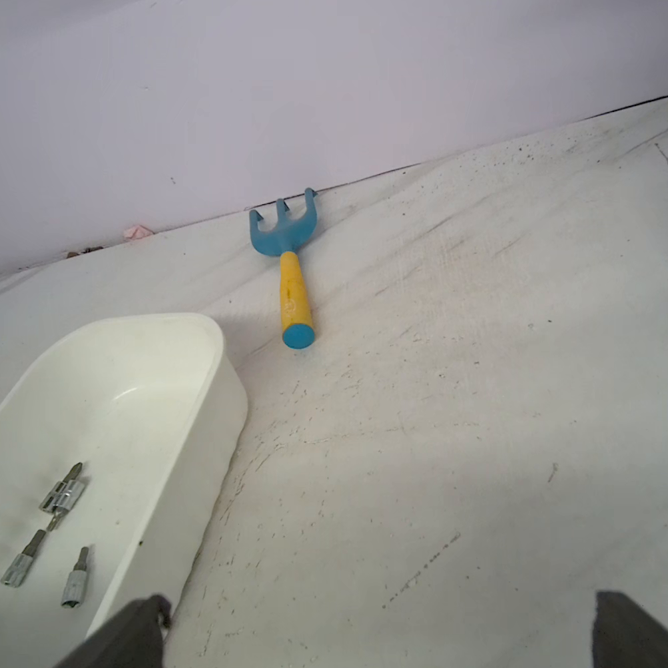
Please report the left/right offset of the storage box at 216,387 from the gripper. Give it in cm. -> Maybe 9.8 centimeters to the left.
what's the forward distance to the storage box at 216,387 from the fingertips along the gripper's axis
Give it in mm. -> 178 millimeters from the fingertips.
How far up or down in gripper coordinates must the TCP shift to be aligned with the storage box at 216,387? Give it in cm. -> Move the gripper 4.8 centimeters down.
